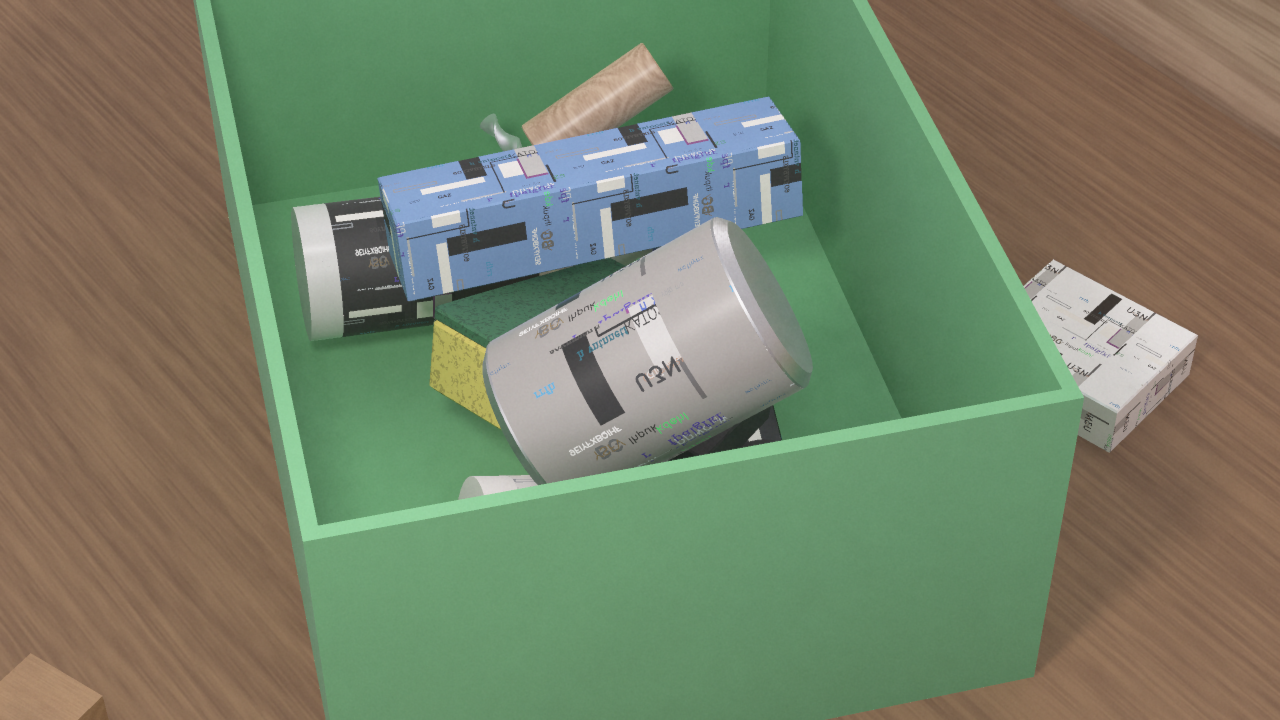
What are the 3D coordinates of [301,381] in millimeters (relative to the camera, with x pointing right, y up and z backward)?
(-164, -10, -1151)

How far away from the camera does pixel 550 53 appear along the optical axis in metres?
1.23

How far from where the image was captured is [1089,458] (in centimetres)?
111.7

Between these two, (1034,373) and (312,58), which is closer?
(1034,373)

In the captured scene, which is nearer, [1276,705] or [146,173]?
[1276,705]

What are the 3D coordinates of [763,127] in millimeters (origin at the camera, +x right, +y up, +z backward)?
(56, 105, -1075)

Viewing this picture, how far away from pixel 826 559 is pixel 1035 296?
0.28 metres

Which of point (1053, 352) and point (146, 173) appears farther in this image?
point (146, 173)

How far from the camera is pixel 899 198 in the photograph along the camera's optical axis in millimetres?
1074

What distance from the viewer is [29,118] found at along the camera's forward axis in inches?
51.38

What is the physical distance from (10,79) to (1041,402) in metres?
0.68

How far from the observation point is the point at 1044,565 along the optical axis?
3.187 ft

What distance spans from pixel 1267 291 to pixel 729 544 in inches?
16.44

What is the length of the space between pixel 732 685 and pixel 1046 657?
0.15 m

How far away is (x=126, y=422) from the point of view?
1136 millimetres

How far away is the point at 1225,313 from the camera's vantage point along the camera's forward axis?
1189 mm

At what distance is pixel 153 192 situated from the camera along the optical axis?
4.131ft
